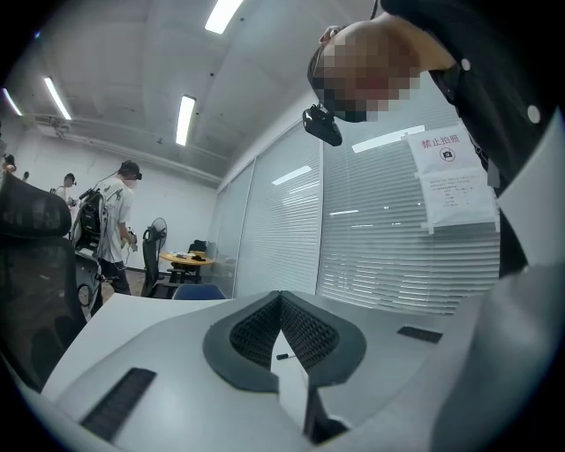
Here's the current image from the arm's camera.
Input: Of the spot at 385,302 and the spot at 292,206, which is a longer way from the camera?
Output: the spot at 292,206
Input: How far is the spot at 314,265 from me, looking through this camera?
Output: approximately 731 mm
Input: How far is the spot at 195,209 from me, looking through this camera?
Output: approximately 3278 mm
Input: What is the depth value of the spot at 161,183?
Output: approximately 2665 mm
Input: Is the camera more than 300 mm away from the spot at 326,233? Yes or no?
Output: yes
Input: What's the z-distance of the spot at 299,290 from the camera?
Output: approximately 777 mm
